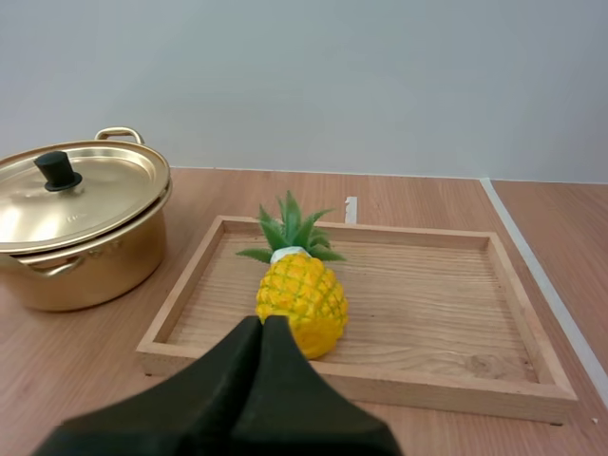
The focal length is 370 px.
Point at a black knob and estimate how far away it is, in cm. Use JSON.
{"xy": [53, 165], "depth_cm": 28.2}
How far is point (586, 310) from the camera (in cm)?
28.5
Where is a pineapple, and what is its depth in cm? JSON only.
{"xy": [300, 290], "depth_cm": 21.4}
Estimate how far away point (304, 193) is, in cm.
44.2
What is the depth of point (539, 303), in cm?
29.2
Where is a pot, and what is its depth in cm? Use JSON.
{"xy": [83, 237], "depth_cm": 24.9}
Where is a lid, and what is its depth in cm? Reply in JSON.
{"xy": [68, 192], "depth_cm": 29.1}
